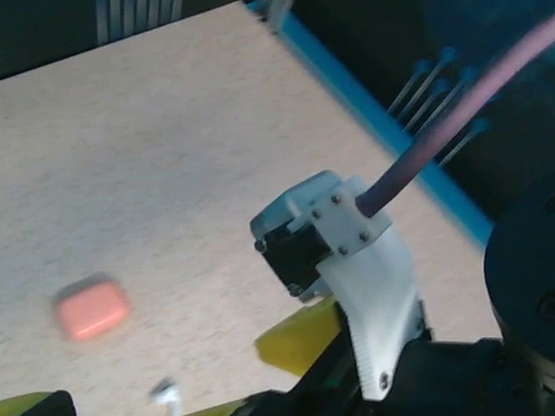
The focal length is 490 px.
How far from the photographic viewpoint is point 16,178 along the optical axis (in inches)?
20.22

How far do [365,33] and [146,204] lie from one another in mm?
393

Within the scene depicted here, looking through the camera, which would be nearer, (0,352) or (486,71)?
(486,71)

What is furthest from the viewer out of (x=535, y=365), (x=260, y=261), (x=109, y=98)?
(x=109, y=98)

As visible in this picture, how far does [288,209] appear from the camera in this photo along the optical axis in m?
0.163

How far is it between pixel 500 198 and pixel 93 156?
51.9 centimetres

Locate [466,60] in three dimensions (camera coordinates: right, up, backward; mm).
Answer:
(234, 182, -599)

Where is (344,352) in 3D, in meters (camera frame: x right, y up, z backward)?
(0.025, -0.055, -0.180)

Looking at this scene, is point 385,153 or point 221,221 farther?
point 385,153

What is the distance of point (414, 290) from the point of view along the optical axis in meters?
0.189

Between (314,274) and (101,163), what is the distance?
0.442 meters

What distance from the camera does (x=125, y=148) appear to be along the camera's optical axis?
1.863 feet

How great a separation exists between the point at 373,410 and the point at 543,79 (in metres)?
0.506

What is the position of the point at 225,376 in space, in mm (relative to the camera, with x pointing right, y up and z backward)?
(-51, -165, -468)

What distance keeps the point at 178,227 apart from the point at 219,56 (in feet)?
0.889

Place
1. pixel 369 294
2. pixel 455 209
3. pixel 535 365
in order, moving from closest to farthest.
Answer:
1. pixel 535 365
2. pixel 369 294
3. pixel 455 209

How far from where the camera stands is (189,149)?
0.591m

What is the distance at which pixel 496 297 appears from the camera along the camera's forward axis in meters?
0.096

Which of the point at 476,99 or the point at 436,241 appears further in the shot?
the point at 436,241

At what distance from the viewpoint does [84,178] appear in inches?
21.05

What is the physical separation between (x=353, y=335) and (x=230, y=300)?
1.186 feet

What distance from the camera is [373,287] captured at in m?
0.166

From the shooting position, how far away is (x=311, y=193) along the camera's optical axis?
170 millimetres
